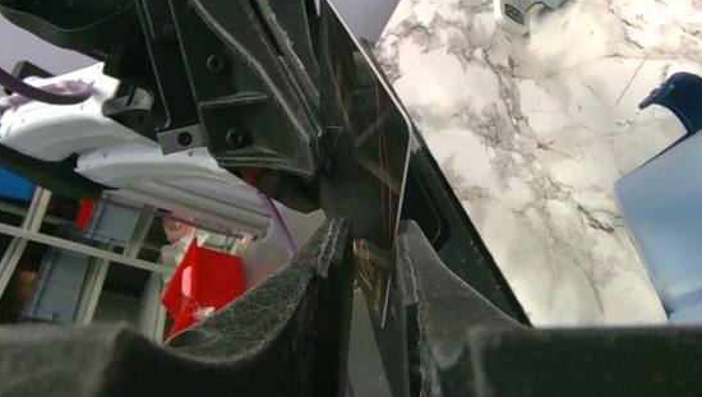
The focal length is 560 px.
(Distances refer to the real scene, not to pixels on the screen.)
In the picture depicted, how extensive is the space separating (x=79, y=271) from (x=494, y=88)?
2.498m

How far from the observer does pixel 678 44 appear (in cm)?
27.1

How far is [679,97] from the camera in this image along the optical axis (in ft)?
0.788

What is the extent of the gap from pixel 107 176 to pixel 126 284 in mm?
2324

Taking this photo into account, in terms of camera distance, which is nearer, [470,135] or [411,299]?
[411,299]

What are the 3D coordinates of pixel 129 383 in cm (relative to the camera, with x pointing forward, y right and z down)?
(3.8, -1.4, 1.2)

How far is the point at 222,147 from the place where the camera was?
22.5 cm

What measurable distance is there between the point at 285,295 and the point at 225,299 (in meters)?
0.712

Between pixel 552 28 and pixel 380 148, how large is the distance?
289 millimetres

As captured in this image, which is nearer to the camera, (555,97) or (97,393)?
(97,393)

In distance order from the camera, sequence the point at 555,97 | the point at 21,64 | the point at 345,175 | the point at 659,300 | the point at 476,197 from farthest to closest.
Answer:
the point at 21,64
the point at 476,197
the point at 555,97
the point at 659,300
the point at 345,175

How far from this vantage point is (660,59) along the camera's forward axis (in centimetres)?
27.9

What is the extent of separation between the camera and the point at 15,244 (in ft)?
8.149

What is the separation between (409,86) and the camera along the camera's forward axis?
1.794 feet

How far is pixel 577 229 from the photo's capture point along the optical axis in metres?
0.299

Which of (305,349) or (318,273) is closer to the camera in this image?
(305,349)

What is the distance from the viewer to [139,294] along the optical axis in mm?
2693

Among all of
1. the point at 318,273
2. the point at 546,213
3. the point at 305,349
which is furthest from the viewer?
the point at 546,213

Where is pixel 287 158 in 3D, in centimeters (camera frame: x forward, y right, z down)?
(18.7, -2.1, -1.3)

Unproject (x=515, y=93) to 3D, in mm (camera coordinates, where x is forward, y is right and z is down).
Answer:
(386, 118, -75)

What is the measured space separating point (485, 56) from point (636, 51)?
0.153 metres

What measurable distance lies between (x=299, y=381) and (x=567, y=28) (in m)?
0.344

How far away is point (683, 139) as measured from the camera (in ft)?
0.777
